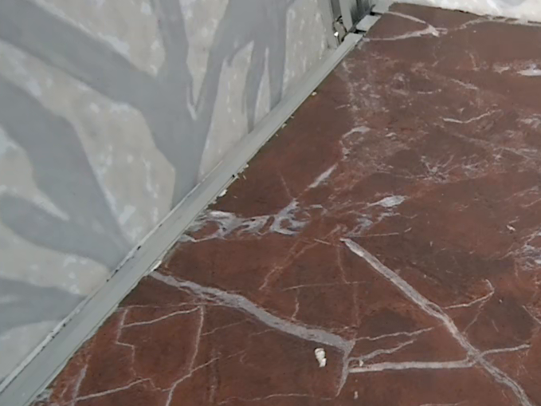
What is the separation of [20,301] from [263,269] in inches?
5.21

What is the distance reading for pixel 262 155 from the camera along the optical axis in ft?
1.074

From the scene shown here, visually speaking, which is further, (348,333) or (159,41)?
(159,41)

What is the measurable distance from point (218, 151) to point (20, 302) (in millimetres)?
152

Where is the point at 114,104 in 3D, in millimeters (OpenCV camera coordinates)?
(-77, -47, 352)

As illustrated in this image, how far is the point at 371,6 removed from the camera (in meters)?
0.477

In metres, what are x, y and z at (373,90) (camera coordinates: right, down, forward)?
(0.066, -0.066, 0.351)

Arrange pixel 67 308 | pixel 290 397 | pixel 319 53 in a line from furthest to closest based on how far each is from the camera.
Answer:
pixel 319 53 > pixel 67 308 > pixel 290 397

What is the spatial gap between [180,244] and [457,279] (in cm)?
13.7

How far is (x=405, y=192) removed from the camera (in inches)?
10.86

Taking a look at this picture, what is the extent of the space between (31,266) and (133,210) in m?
0.063

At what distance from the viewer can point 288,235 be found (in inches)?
10.81

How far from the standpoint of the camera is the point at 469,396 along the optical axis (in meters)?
0.184

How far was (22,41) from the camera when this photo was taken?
0.312m

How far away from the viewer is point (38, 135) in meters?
0.323

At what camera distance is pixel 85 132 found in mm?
341

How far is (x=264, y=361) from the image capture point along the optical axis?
225mm

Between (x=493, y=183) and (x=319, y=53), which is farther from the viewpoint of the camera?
(x=319, y=53)

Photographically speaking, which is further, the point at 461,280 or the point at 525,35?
the point at 525,35

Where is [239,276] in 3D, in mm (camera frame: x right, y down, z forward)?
(-12, 32, 264)

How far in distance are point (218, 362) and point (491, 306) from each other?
0.376 feet

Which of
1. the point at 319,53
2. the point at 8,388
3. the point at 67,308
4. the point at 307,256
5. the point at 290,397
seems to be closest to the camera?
the point at 290,397

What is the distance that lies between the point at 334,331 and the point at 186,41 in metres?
0.221
